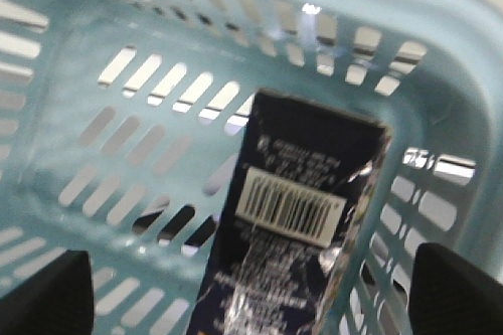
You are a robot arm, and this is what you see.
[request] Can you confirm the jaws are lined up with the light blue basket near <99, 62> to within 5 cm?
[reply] No
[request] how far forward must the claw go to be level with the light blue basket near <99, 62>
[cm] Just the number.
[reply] 25.0
